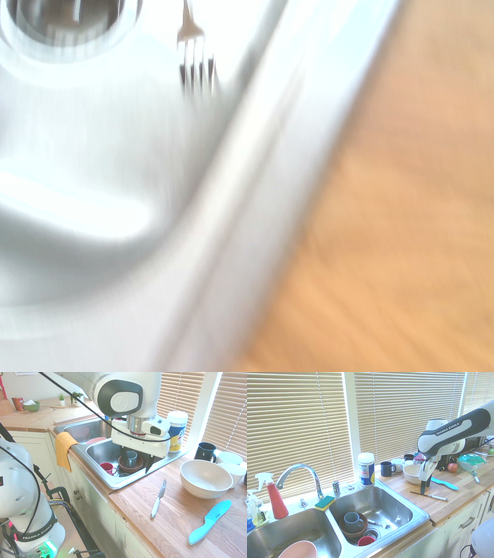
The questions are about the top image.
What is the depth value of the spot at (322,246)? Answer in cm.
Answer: 26.2 cm
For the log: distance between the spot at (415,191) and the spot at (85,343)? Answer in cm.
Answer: 15.1 cm
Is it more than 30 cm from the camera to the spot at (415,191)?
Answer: no
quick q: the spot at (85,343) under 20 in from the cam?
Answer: yes
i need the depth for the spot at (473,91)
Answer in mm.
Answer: 261 mm
